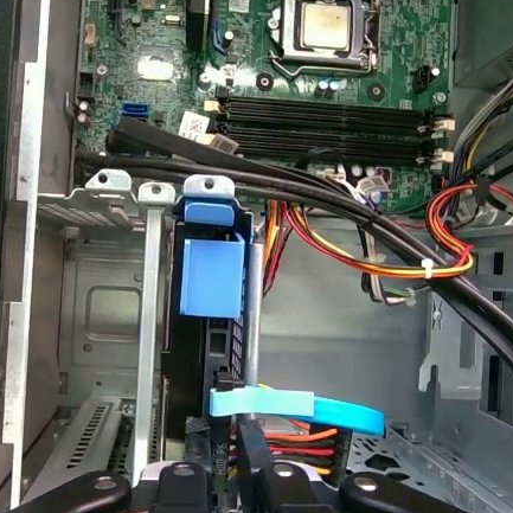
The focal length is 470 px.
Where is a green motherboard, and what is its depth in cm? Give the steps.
Pixel: (138, 59)
Edge pixels: (79, 56), (449, 56)
Span in pixels = 449 - 79 = 370 px
Actual span ~ 24.8 cm
Distance from the camera = focal length * actual span / span in pixels = 470 * 24.8 / 370 = 31.5 cm
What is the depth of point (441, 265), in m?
0.226
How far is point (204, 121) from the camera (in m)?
0.234
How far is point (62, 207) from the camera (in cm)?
19.6
